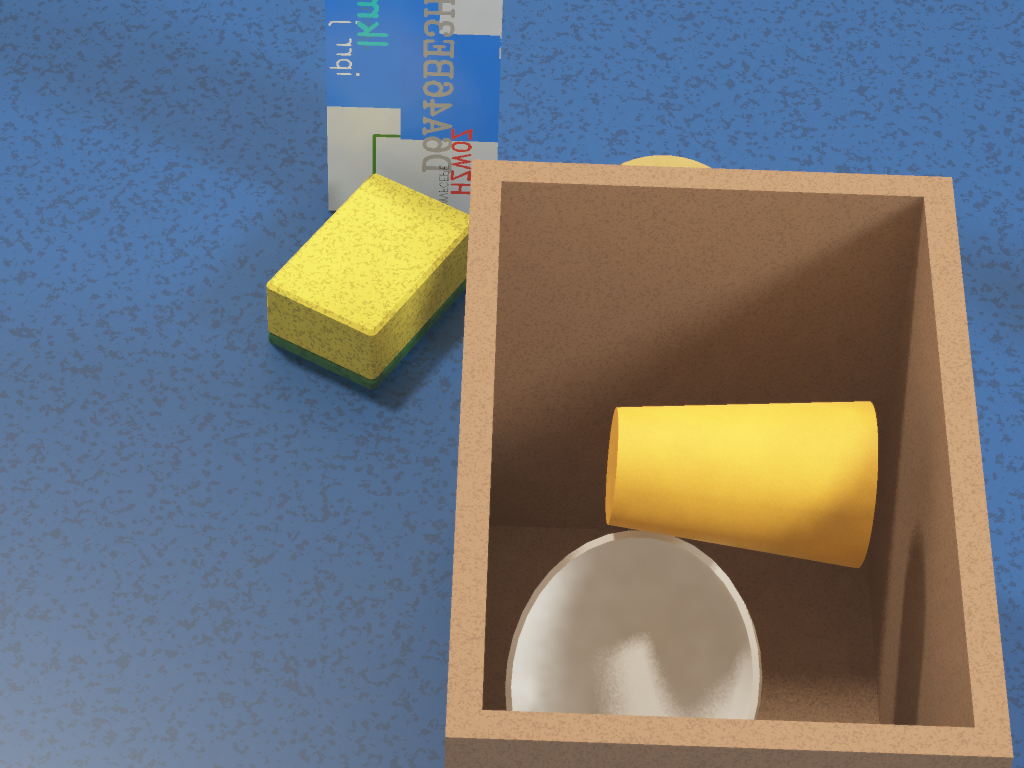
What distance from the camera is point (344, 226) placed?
5.115 feet

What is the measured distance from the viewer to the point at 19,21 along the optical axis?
1.719 meters

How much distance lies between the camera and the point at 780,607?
144.9 cm

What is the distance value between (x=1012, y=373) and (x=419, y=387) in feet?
0.950

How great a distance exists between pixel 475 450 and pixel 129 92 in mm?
532

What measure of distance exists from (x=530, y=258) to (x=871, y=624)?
0.793ft

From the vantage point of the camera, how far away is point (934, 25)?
173.9 cm

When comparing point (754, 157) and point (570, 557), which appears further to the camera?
point (754, 157)

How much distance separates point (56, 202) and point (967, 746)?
0.669 meters

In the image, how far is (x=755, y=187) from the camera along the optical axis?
1323mm

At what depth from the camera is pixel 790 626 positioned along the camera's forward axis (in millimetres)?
1442

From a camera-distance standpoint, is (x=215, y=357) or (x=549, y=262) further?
(x=215, y=357)

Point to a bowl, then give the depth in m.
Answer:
(636, 635), 1.315 m

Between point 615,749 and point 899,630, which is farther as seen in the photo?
point 899,630

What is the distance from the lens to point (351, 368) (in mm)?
1535

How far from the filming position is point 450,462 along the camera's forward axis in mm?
1508

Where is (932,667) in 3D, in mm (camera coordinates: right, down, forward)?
(164, 111, 1245)

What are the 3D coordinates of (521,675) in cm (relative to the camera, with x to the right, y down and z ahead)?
(0.4, 12.0, 131.9)
